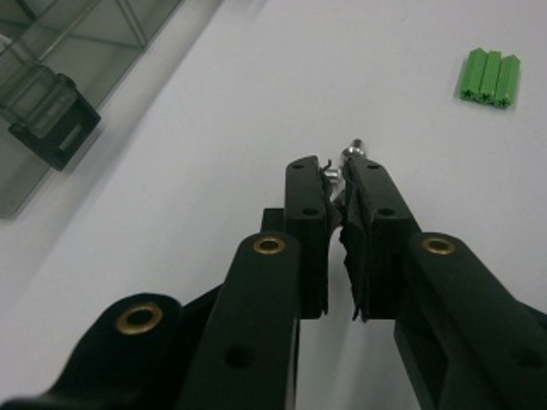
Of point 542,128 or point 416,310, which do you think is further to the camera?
point 542,128

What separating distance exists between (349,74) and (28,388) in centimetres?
15.7

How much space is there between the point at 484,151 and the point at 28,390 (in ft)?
0.55

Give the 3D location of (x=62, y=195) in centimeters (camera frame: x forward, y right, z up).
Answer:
(14.9, -8.0, 0.4)

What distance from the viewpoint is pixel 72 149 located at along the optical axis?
0.15 m

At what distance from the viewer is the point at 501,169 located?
124 mm

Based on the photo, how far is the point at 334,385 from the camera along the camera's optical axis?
10.1cm

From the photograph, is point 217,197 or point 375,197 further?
point 217,197

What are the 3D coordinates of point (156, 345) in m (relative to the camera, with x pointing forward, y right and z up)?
(0.058, -0.018, -0.021)

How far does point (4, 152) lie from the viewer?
0.13 m

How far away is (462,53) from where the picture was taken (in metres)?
0.15

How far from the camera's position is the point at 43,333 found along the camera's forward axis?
0.12 meters

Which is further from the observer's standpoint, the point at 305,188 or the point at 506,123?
the point at 506,123

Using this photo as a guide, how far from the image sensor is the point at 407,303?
0.263 feet

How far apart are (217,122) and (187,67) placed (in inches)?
1.52

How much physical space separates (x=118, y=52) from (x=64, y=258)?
0.09 meters

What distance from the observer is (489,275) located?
0.213ft
